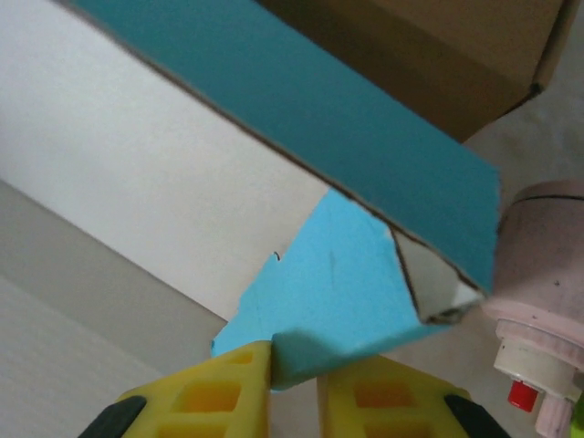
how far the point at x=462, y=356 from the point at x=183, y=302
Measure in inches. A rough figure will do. about 5 inches
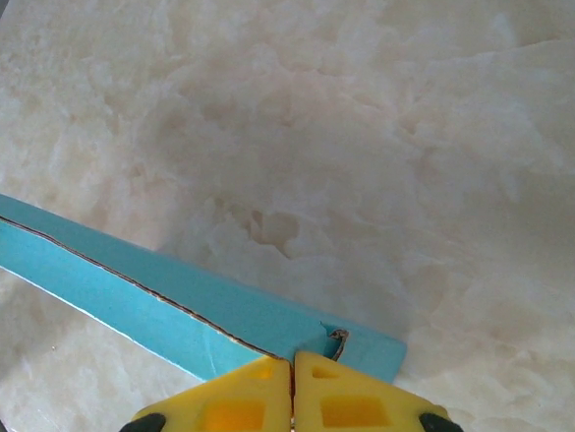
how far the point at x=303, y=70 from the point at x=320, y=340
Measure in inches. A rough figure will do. about 9 inches
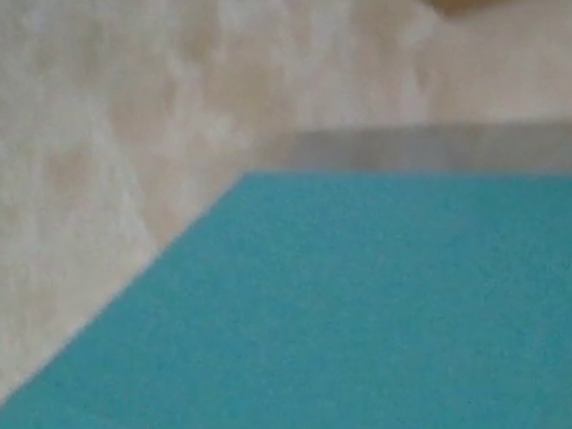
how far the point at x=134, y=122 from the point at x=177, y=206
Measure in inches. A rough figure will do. about 3 inches
